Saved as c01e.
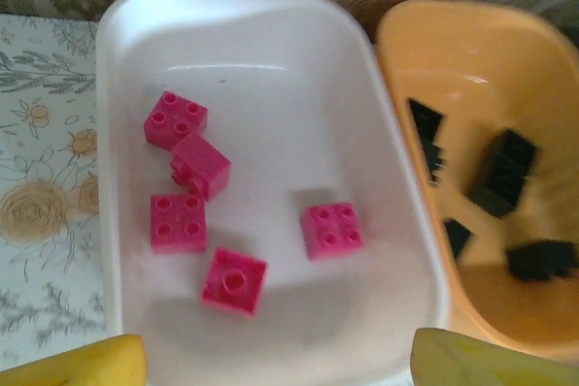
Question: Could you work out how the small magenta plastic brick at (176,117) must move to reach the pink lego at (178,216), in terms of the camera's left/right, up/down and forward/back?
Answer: 7 millimeters to the right, 64 millimeters down and 23 millimeters back.

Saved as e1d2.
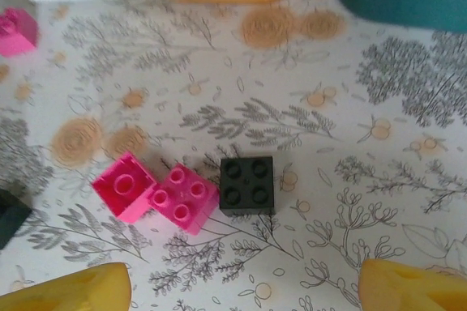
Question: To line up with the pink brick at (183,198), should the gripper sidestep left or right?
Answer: Left.

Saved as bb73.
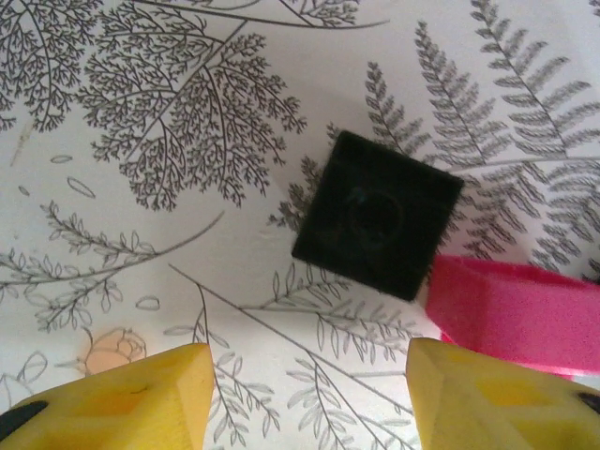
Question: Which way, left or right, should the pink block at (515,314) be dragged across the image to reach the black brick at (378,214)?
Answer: Left.

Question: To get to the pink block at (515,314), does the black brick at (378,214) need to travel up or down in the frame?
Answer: Down.

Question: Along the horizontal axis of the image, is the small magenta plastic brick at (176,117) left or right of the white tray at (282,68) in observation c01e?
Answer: Left.

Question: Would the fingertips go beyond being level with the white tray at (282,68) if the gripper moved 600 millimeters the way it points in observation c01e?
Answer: Yes.

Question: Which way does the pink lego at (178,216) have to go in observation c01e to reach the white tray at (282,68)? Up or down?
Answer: Up.

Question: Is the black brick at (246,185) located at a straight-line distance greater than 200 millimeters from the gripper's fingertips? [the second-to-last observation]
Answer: No.

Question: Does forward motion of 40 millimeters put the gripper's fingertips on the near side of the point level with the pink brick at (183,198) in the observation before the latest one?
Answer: Yes.

